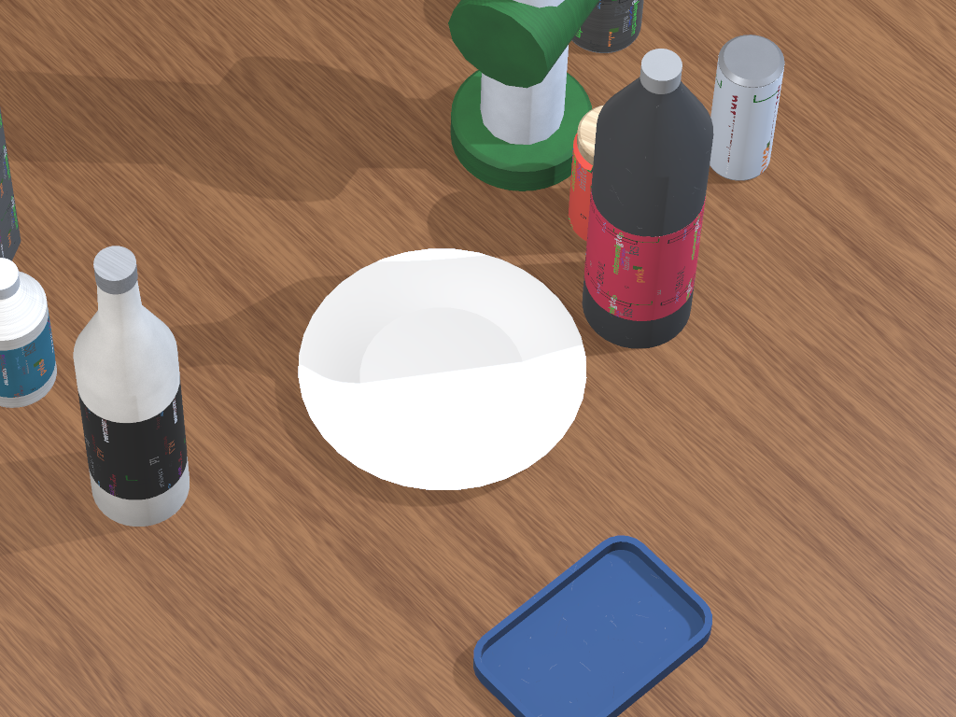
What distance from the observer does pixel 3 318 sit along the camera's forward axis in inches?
104.31

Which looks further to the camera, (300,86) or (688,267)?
(300,86)

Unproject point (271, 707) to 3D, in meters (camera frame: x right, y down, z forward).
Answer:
(-0.154, 0.260, 2.596)

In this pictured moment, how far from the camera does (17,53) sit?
9.607 ft

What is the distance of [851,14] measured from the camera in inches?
116.94

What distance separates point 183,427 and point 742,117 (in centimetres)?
52.8

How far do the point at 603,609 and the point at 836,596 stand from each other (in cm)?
17.9

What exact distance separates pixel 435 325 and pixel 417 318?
0.015 m

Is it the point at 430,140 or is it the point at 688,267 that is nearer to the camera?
the point at 688,267

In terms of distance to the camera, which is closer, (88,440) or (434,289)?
(88,440)

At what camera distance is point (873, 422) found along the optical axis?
2.745 metres

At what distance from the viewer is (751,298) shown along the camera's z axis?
2807mm

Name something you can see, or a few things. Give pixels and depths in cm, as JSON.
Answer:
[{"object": "plate", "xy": [442, 369], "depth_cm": 275.9}, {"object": "bottle", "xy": [131, 400], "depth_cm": 252.9}]

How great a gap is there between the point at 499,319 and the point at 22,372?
382mm

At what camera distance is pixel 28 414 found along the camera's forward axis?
8.966ft

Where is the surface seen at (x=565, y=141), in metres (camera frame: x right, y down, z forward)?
(0.071, -0.178, 2.846)

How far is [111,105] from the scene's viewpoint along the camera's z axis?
290.0 centimetres

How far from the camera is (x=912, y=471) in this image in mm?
2721
